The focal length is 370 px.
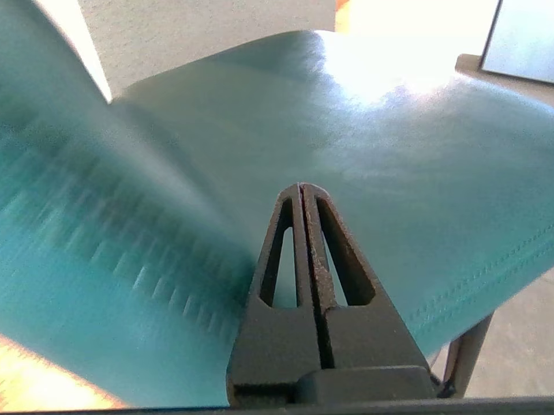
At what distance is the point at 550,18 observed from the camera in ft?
4.91

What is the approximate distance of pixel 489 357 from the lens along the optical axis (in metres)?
0.77

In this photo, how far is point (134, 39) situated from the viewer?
1.800ft

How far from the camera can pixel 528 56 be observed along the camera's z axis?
5.281ft

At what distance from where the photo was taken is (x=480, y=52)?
69.16 inches

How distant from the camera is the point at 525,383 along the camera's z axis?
2.399 ft

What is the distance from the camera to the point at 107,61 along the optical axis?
1.745 ft

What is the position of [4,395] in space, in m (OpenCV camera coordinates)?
(-0.576, 0.397, 0.765)

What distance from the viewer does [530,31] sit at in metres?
1.56

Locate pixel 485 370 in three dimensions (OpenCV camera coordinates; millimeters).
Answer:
(424, 332, 753)

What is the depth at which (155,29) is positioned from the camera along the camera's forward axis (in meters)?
0.57
